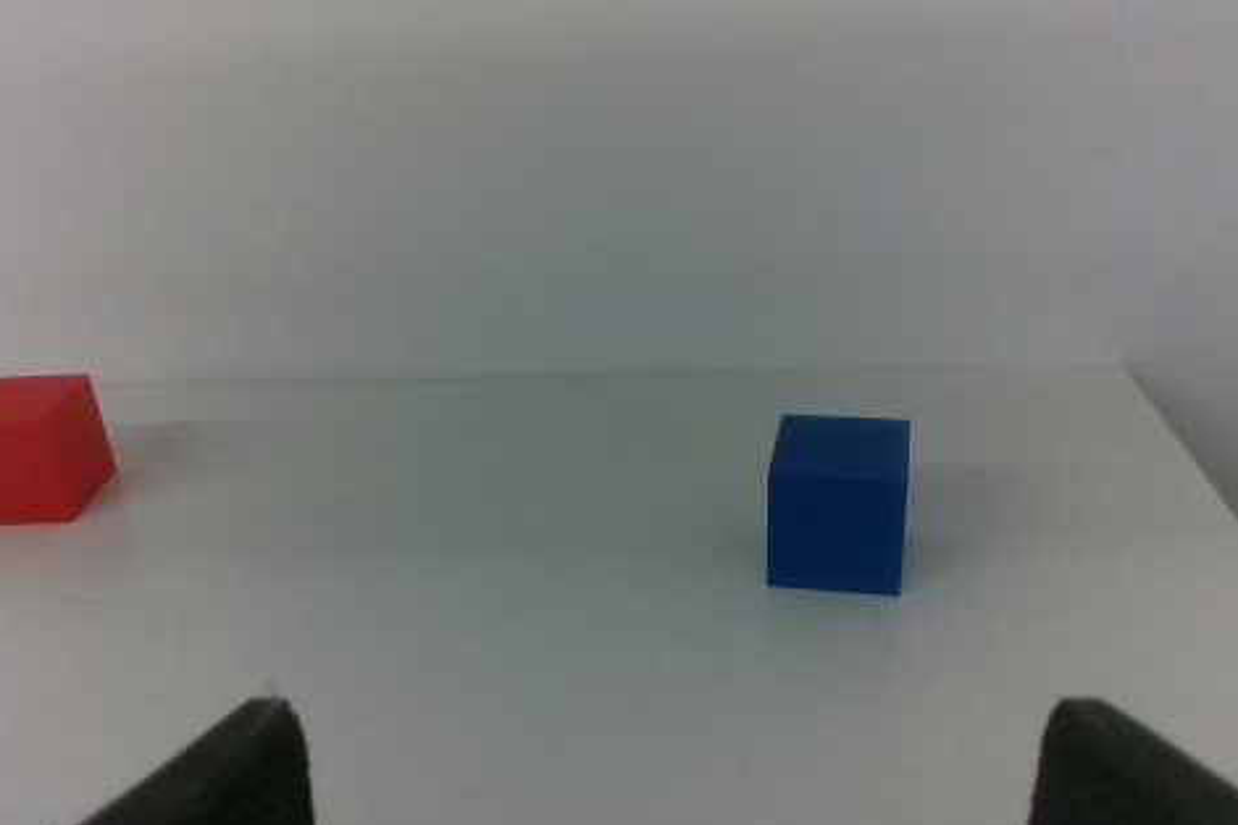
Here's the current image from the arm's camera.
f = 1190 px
If the robot clears objects from right to left in the image, which does it pick first, the red cube located at (19, 437) or the blue cube located at (845, 455)?
(a) the red cube
(b) the blue cube
Answer: b
For someone standing behind the camera and facing the same way, is the blue cube located at (845, 455) to their right or left of the red cube located at (19, 437)?
(a) right
(b) left
Answer: a
